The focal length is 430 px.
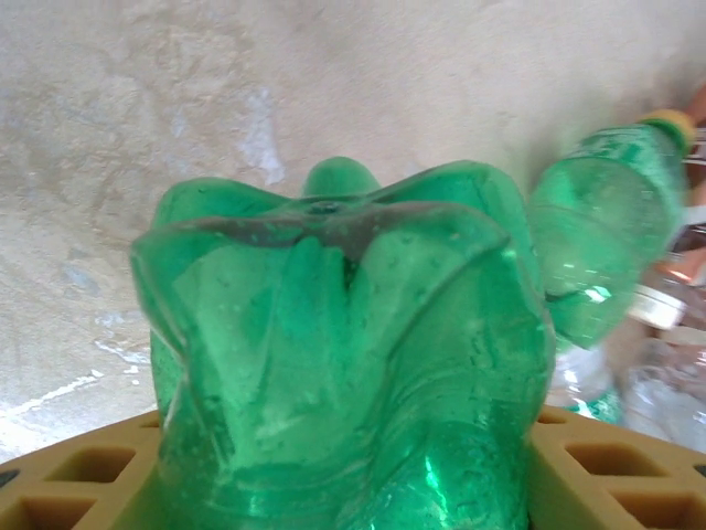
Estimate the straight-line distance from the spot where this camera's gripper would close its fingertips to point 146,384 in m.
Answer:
0.095

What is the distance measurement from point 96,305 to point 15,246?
0.029 meters

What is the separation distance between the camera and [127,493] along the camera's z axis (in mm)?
61

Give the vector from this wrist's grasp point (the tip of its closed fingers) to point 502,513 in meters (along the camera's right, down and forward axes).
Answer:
(0.022, 0.003, -0.031)

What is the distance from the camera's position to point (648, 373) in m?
0.234

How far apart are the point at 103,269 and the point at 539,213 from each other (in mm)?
163

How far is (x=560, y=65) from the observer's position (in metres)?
0.225

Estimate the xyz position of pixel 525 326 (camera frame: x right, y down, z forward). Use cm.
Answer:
(2.6, 0.9, 6.4)

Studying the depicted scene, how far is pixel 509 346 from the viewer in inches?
2.48

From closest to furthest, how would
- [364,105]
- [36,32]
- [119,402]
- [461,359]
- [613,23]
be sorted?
1. [461,359]
2. [36,32]
3. [119,402]
4. [364,105]
5. [613,23]

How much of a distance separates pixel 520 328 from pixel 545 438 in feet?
0.072

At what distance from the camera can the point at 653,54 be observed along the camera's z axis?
0.258m

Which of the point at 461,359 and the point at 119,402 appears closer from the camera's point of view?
the point at 461,359

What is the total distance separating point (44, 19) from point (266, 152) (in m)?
0.077

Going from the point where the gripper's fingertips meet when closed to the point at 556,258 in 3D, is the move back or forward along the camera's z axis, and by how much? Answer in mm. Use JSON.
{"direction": "forward", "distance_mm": 65}

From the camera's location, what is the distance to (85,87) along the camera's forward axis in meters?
0.135

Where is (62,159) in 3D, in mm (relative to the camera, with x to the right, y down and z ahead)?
(-91, -33, 135)

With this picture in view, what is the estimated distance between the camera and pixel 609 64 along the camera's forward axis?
24.2 cm

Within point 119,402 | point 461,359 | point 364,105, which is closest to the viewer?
point 461,359

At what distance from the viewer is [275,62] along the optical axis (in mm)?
161

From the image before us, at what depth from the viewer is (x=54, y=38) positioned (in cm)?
13.1

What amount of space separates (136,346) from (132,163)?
2.48 inches

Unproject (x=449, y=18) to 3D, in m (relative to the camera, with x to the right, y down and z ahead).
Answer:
(0.045, -0.110, 0.192)

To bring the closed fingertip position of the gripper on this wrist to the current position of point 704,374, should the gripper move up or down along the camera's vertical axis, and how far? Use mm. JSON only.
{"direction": "down", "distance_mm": 25}

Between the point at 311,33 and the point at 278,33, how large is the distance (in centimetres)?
1.3

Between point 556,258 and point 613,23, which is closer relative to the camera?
point 556,258

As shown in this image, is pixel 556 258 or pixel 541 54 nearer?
pixel 556 258
